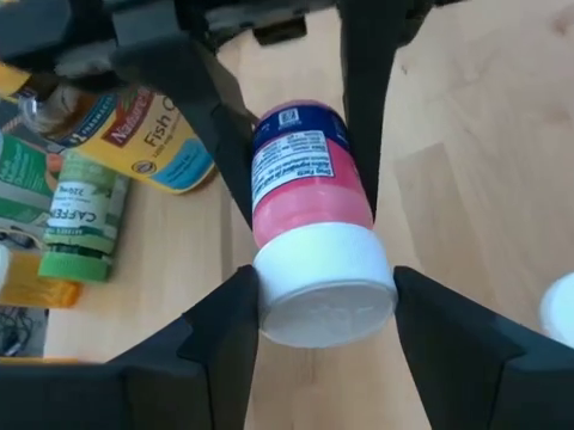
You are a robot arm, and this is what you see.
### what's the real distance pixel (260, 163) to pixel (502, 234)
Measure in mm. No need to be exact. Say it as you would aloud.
Two hundred forty-five millimetres

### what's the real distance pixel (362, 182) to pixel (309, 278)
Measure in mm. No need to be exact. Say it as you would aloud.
Fifty-three millimetres

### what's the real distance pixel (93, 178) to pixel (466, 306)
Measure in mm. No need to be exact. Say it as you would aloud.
Two hundred seventy-eight millimetres

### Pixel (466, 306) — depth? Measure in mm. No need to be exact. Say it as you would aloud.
Seventy-eight millimetres

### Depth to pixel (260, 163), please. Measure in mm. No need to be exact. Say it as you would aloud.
One hundred twenty-six millimetres

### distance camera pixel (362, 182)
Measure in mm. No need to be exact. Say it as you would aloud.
One hundred thirty-one millimetres

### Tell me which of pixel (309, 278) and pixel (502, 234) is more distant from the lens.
Pixel (502, 234)

